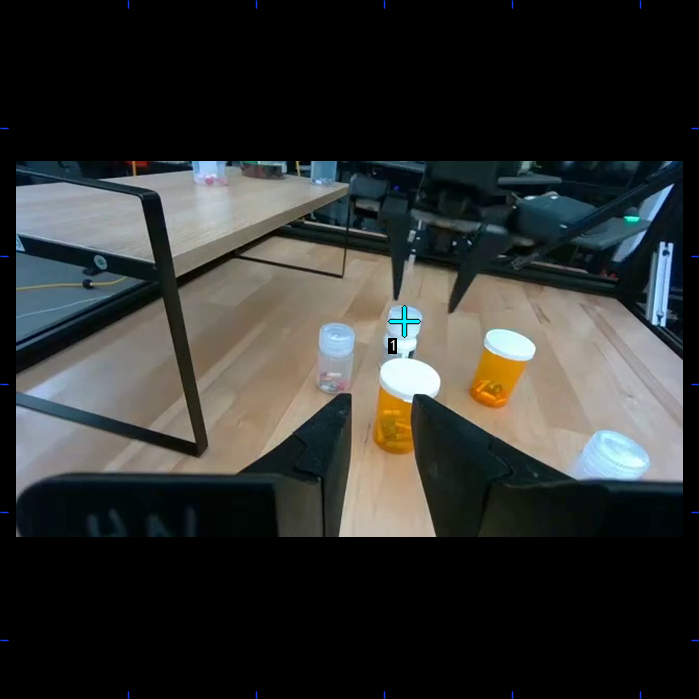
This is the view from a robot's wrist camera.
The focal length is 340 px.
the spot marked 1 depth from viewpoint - 320mm
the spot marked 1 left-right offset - right: 38mm
